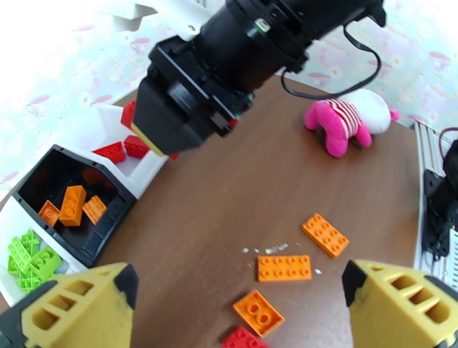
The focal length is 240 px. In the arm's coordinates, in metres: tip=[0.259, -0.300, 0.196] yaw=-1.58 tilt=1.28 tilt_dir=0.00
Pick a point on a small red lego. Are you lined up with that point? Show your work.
Small red lego: at (240, 339)
Where the gripper would land if it went straight down: (241, 328)
Error right in the picture ≈ -0.001 m
Error up in the picture ≈ -0.012 m
Picture right, in the arm's axes = (cos(yaw), sin(yaw)) = (cos(-1.58), sin(-1.58)) = (-0.009, -1.000)
Picture up, in the arm's axes = (-sin(yaw), cos(yaw)) = (1.000, -0.009)
Move = error right * picture right + error up * picture up = -0.001 * (-0.009, -1.000) + (-0.012) * (1.000, -0.009) = (-0.012, 0.001) m
New position = tip + move = (0.259, -0.300) + (-0.012, 0.001) = (0.247, -0.299) m
Length of the move = sqrt((-0.012)^2 + 0.001^2) = 0.012 m
Lined up (within 0.02 m)? 0.012 < 0.02, so yes
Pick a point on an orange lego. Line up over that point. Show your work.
Orange lego: at (253, 308)
Where the gripper would land if it went straight down: (241, 328)
Error right in the picture ≈ 0.014 m
Error up in the picture ≈ 0.024 m
Picture right, in the arm's axes = (cos(yaw), sin(yaw)) = (cos(-1.58), sin(-1.58)) = (-0.009, -1.000)
Picture up, in the arm's axes = (-sin(yaw), cos(yaw)) = (1.000, -0.009)
Move = error right * picture right + error up * picture up = 0.014 * (-0.009, -1.000) + 0.024 * (1.000, -0.009) = (0.024, -0.014) m
New position = tip + move = (0.259, -0.300) + (0.024, -0.014) = (0.283, -0.314) m
Length of the move = sqrt(0.024^2 + (-0.014)^2) = 0.028 m
Lined up to begin with (within 0.02 m)? 0.028 >= 0.02, so no
